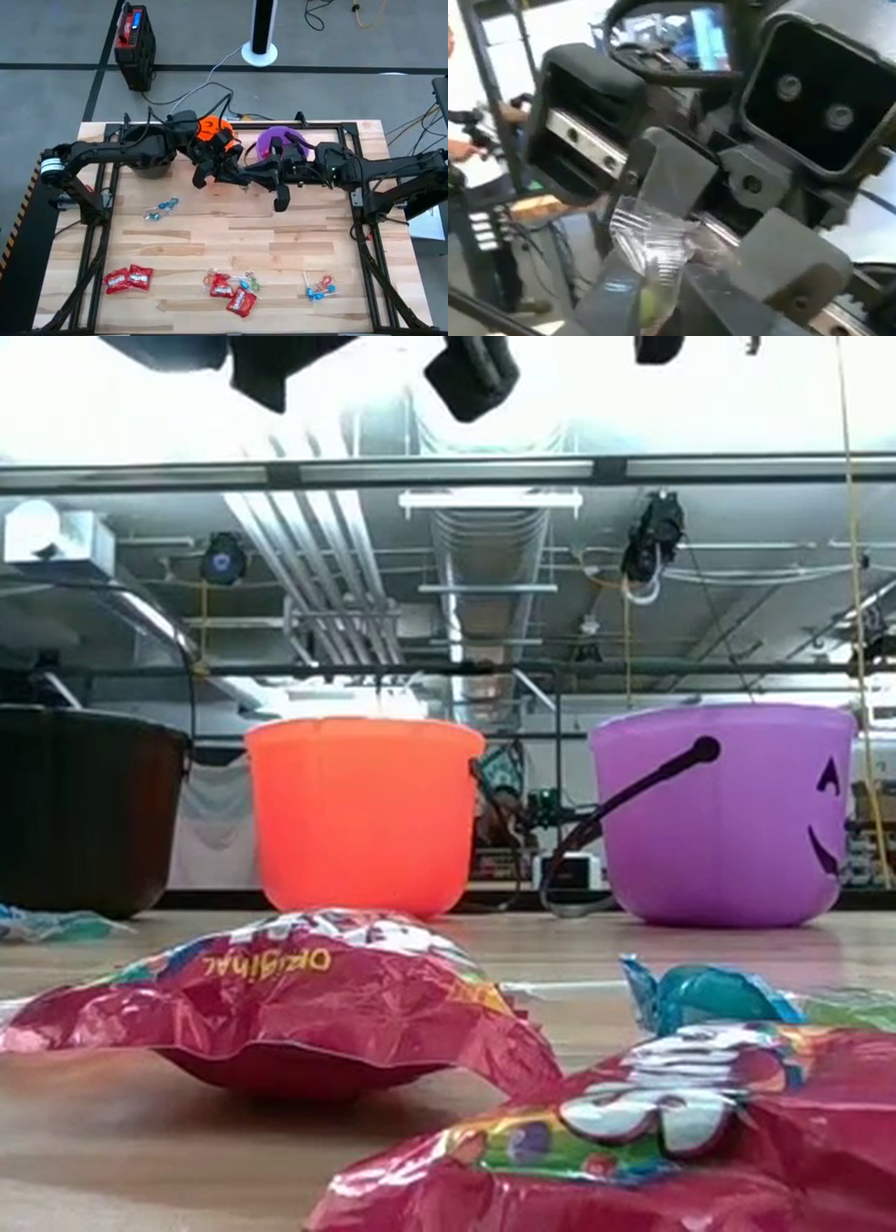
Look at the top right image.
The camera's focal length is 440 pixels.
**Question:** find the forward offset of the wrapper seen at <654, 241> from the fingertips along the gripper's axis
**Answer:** 0.8 in from the fingertips.

